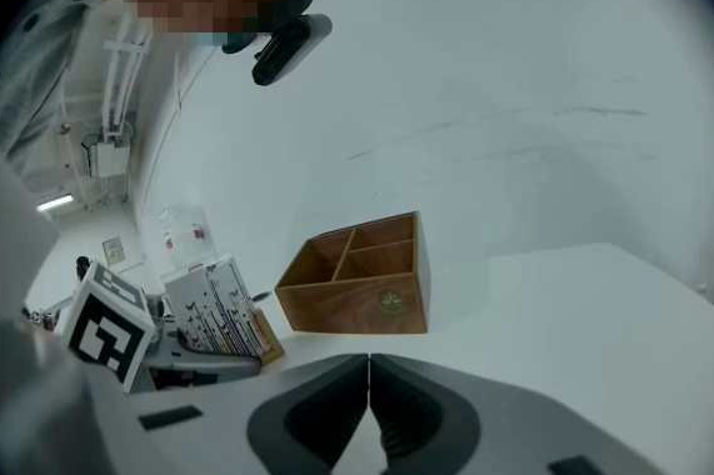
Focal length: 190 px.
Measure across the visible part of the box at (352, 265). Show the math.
Physical span ≈ 15.4 cm
Opposite edges: (352, 226), (352, 333)
Span in the image = 333 - 226 = 107 px
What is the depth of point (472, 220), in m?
0.465
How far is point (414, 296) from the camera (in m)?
0.180
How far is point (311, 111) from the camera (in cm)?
52.8
